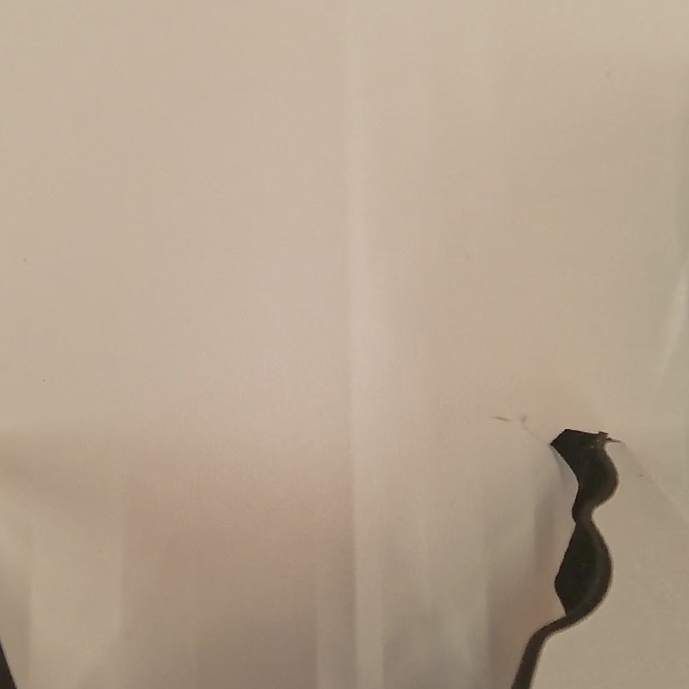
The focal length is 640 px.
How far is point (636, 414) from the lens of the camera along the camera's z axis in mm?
151

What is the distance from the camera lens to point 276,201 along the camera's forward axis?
0.533 ft

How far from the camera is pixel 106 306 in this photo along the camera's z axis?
148 millimetres

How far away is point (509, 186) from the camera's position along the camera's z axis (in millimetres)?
170

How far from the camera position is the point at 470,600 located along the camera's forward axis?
0.13 metres

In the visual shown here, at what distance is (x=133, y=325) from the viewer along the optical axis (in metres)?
0.15

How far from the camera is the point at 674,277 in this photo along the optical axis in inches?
6.49

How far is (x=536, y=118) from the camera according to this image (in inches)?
6.98
